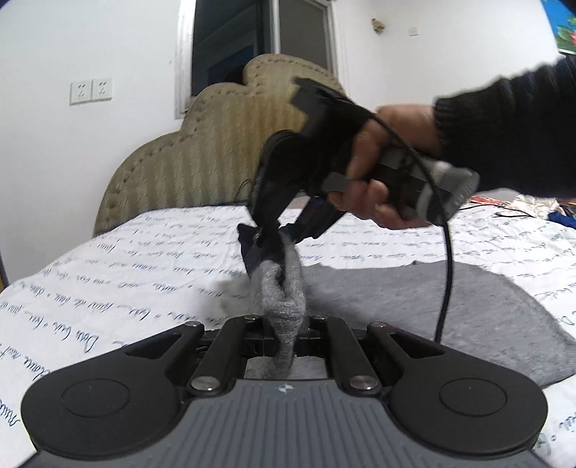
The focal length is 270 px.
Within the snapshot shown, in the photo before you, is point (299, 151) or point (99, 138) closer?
point (299, 151)

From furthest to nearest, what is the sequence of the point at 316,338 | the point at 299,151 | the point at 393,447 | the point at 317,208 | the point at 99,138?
the point at 99,138
the point at 317,208
the point at 299,151
the point at 316,338
the point at 393,447

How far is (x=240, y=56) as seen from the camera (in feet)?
3.68

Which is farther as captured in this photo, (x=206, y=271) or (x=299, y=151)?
(x=206, y=271)

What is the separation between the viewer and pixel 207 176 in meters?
1.03

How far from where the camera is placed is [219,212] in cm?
72.7

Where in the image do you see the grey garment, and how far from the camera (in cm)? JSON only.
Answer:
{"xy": [396, 298], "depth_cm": 26.1}

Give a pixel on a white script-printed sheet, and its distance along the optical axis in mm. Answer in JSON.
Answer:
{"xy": [108, 288], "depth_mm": 320}

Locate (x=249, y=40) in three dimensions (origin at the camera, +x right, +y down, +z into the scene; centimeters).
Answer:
(-19.2, -105.2, 112.9)

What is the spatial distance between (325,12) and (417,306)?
1.99m

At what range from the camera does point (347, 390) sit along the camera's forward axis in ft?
0.18

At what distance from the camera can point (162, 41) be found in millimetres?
785

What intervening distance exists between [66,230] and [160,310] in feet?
2.45

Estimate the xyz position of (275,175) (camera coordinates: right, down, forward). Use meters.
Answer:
(-0.009, -0.053, 0.218)

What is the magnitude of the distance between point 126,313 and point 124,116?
0.84 m

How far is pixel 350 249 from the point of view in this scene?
0.48 metres

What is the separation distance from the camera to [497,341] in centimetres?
17.5

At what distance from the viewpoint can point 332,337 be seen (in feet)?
0.28

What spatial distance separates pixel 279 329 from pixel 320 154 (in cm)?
16.2
